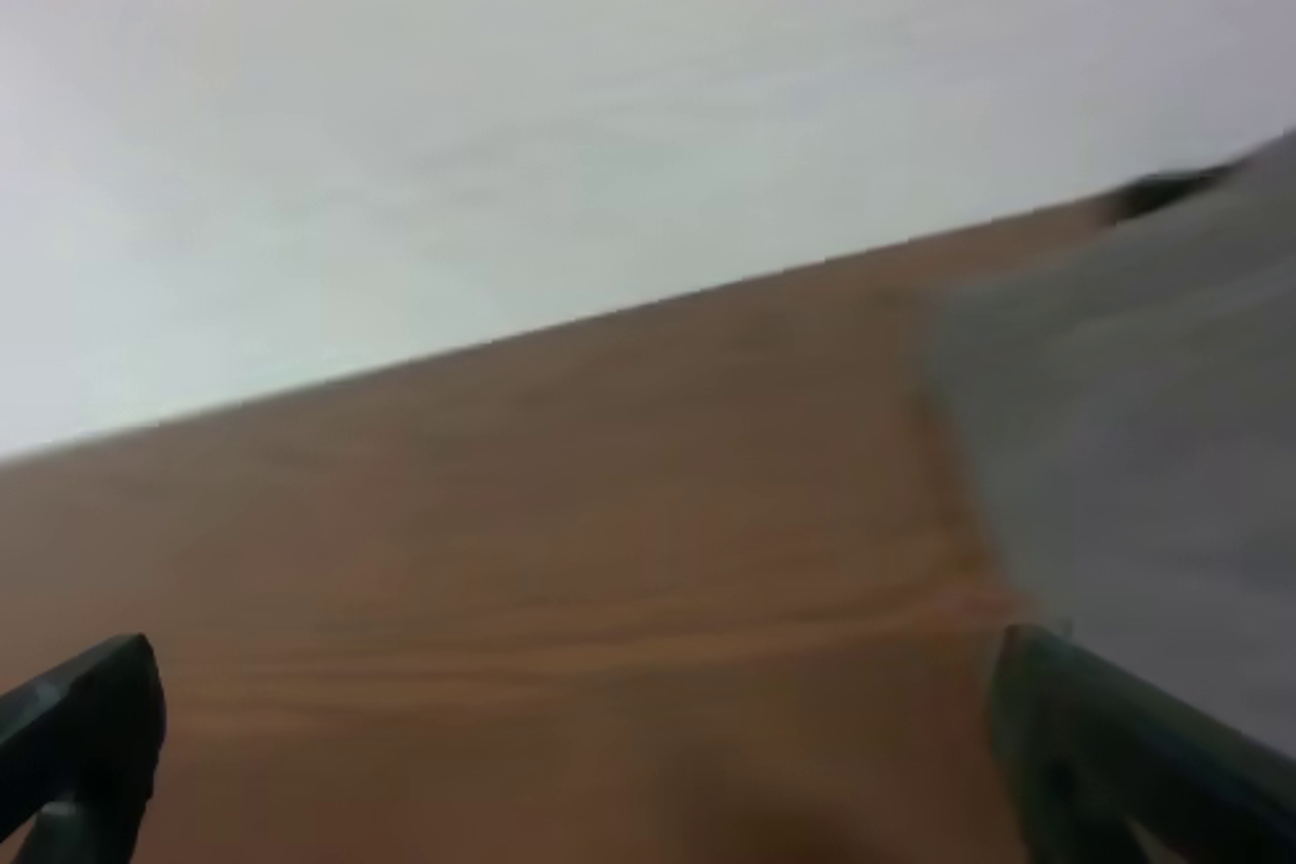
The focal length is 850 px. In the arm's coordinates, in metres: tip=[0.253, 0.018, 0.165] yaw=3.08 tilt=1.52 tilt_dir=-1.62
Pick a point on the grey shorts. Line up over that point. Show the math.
Grey shorts: pixel (1214, 409)
Spot straight below the gripper: below the image
Gap right in the image ~ 0.210 m
Gap up in the image ~ 0.207 m
Image right, in the arm's axes = (cos(yaw), sin(yaw)) = (cos(3.08), sin(3.08)) = (-0.998, 0.062)
Image up, in the arm's axes = (-sin(yaw), cos(yaw)) = (-0.062, -0.998)
Move = gap right * image right + gap up * image up = 0.210 * (-0.998, 0.062) + 0.207 * (-0.062, -0.998) = (-0.222, -0.194) m
Goal = tip + move = (0.253, 0.018) + (-0.222, -0.194) = (0.031, -0.176) m
Distance to move = sqrt((-0.222)**2 + (-0.194)**2) = 0.295 m
Lined up to begin with (within 0.02 m)? 0.295 >= 0.02, so no
